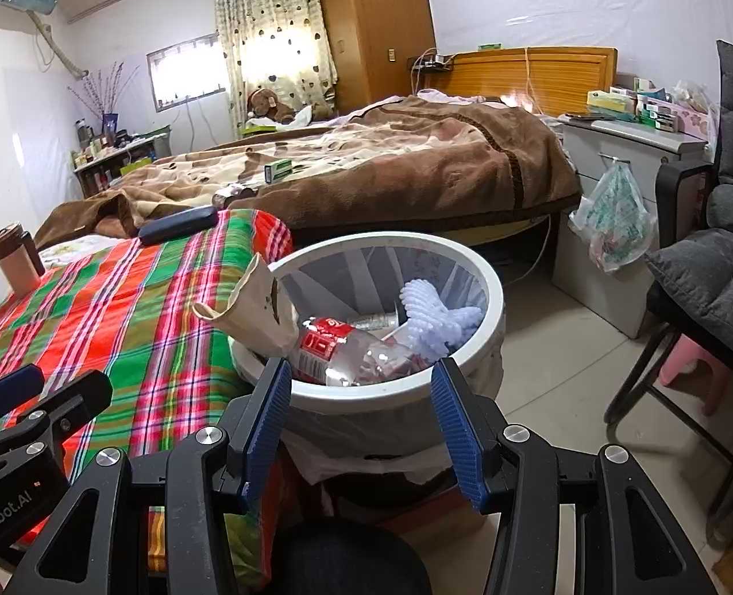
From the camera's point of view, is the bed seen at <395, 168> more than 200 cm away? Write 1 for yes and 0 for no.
0

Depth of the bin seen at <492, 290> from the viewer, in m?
0.279 m, roughly.

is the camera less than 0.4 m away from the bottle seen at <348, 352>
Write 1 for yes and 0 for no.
1

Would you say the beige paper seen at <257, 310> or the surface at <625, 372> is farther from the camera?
I'd go with the surface at <625, 372>.

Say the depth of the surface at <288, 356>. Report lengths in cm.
Estimated at 27.8 cm.

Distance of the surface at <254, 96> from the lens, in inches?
Close to 90.1 in.

